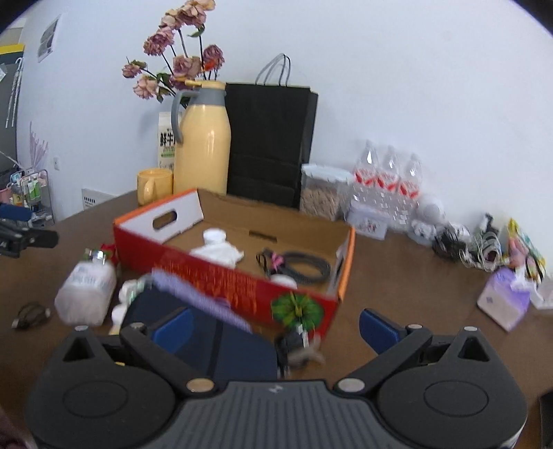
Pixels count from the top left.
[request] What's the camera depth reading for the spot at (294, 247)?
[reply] 485 mm.
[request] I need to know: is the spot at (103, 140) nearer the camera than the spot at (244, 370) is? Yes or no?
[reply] No.
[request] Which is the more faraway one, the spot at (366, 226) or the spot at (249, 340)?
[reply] The spot at (366, 226).
